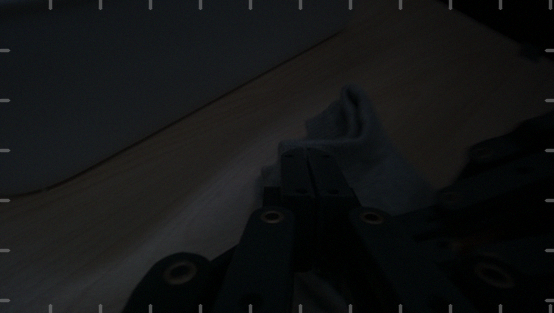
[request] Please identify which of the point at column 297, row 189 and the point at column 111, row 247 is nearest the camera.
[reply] The point at column 297, row 189.
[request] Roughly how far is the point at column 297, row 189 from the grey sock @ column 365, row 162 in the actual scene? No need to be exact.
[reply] 58 millimetres.
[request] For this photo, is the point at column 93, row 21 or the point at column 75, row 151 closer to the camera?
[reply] The point at column 93, row 21.
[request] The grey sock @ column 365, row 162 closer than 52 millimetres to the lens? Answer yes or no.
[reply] No.
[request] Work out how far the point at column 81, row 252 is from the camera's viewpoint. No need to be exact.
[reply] 106 millimetres.
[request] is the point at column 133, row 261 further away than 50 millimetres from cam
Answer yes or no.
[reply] Yes.
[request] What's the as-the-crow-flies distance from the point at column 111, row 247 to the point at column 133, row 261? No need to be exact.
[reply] 11 millimetres.
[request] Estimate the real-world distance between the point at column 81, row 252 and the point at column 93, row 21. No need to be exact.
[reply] 82 millimetres.
